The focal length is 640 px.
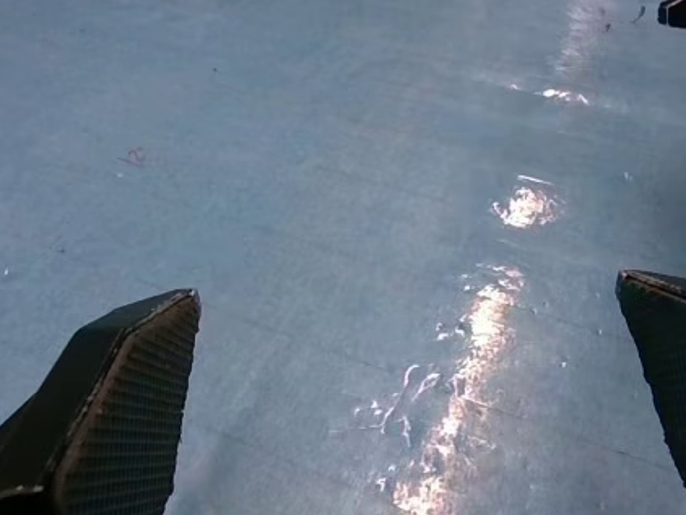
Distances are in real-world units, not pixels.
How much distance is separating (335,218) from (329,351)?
0.183 feet

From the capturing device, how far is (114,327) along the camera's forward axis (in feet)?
0.269

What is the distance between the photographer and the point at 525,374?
0.179 metres

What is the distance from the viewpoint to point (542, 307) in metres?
0.197

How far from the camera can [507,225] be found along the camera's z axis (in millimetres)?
223

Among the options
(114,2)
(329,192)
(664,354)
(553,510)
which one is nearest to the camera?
(664,354)

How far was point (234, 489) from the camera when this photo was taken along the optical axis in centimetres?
15.0

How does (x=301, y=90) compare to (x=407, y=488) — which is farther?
(x=301, y=90)

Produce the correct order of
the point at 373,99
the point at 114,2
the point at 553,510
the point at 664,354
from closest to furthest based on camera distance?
the point at 664,354 → the point at 553,510 → the point at 373,99 → the point at 114,2

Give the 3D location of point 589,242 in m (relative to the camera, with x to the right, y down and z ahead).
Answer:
(0.084, -0.005, 0.218)

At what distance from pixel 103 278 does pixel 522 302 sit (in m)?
0.128

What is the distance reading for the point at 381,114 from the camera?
0.273 metres

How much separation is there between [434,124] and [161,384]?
205 millimetres

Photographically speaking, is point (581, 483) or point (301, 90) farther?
point (301, 90)

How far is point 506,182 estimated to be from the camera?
9.48 inches

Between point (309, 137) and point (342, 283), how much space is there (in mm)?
81

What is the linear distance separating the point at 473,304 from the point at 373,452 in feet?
0.194

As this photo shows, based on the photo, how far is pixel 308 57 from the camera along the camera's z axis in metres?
0.308

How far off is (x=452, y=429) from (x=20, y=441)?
119 millimetres

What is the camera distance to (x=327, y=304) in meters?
0.193

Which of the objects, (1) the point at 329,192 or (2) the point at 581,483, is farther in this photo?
(1) the point at 329,192

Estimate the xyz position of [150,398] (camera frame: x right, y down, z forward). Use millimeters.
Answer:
(-25, 18, 85)

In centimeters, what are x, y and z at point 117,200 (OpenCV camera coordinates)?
(-7.8, -2.0, 22.1)
